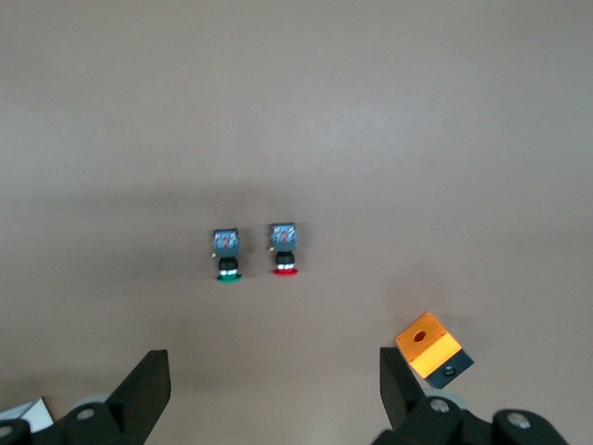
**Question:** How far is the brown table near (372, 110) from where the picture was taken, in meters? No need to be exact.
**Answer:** approx. 0.52 m

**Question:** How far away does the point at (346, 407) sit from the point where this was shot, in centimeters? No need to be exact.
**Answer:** approx. 60 cm

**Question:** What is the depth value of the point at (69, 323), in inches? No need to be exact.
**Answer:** approx. 22 in

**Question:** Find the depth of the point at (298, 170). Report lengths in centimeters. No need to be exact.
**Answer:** approx. 53 cm

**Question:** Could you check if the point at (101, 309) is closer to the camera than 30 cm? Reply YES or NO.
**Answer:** NO

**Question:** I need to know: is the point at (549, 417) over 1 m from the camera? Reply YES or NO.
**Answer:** NO

